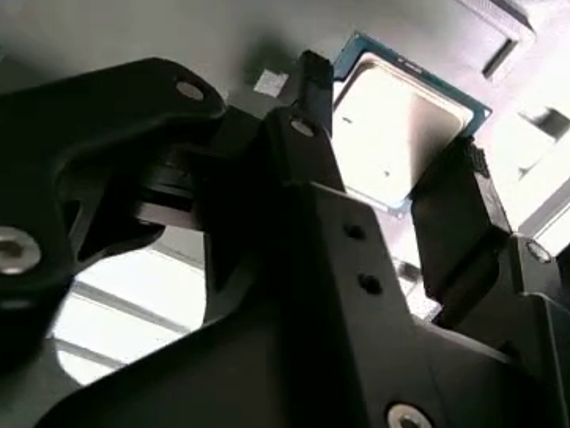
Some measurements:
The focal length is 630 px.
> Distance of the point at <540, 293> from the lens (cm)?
11.2cm
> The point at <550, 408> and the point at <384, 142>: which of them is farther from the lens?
the point at <384, 142>
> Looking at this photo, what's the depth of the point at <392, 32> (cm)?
17.6cm
